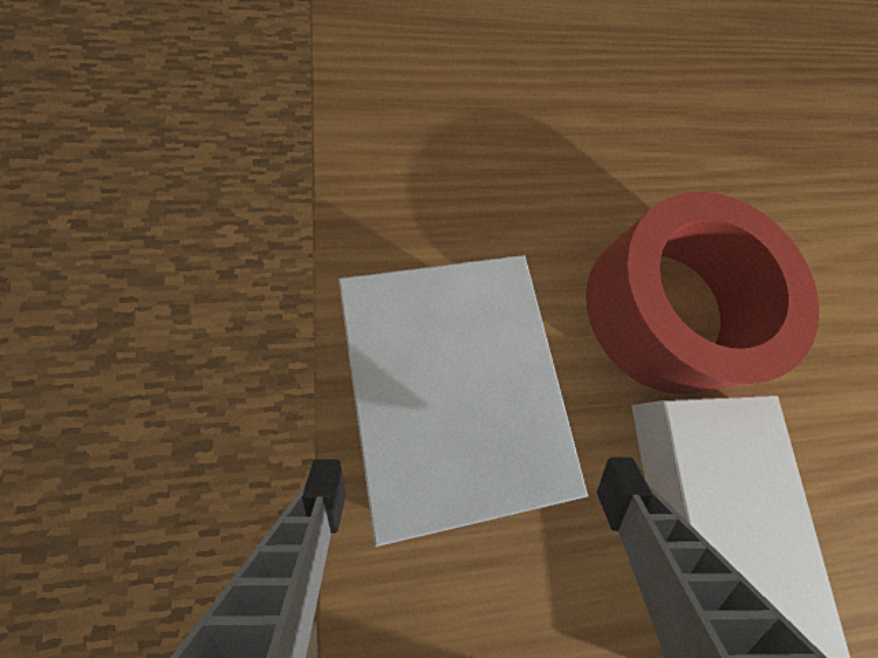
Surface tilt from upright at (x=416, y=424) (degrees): 90
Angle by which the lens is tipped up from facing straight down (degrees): 17
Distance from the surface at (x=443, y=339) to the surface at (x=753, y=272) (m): 0.205
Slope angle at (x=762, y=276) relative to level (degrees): 90
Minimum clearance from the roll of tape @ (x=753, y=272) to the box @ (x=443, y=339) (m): 0.062
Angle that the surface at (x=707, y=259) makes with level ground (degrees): 90
